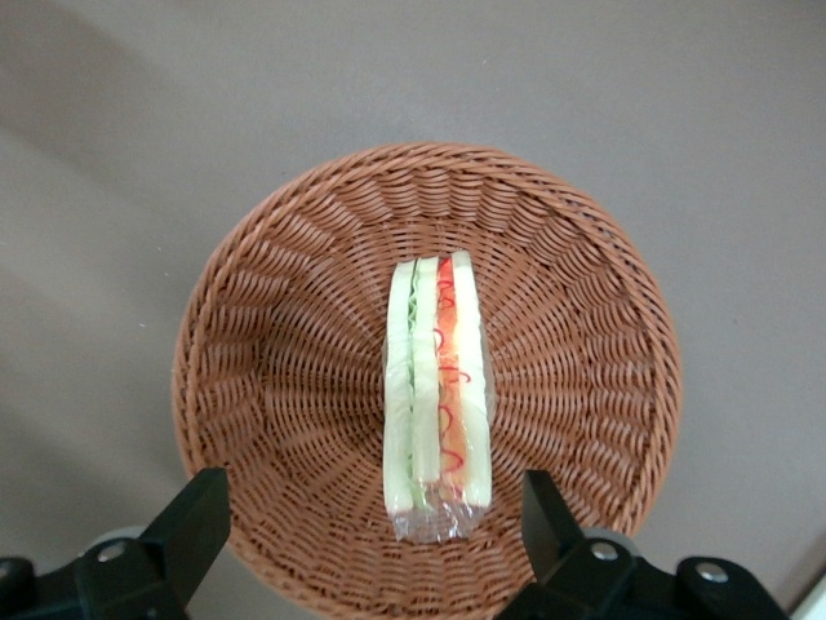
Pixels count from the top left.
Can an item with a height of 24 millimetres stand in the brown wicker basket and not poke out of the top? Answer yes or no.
Yes
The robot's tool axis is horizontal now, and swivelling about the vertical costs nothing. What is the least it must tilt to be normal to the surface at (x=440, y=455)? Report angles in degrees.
53 deg
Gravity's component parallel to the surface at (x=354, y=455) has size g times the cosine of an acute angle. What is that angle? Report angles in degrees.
84 deg
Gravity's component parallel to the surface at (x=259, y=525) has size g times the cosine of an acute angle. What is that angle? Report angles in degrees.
35 deg
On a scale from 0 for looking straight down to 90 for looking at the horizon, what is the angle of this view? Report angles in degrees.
5 deg
